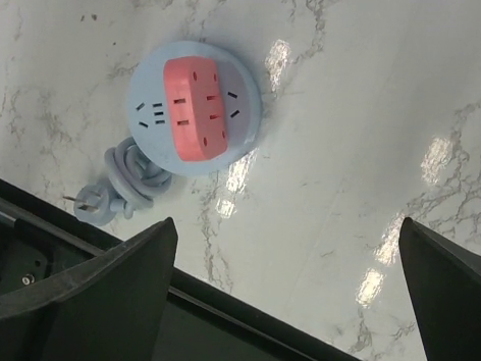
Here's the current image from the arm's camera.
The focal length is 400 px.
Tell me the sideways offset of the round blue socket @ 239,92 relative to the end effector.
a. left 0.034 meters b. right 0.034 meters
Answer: a
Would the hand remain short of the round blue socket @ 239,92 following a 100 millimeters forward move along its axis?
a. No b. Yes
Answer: b
